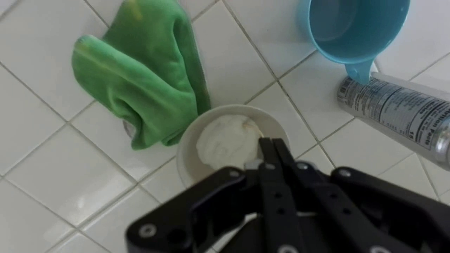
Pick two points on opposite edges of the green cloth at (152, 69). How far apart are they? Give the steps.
Actual size ≈ 12.4 cm
Edges: (107, 108), (193, 36)
Size in the image = √((193 - 107)² + (108 - 36)²) = 112 px
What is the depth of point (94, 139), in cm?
31.2
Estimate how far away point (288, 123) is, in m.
0.34
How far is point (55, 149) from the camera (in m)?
0.31
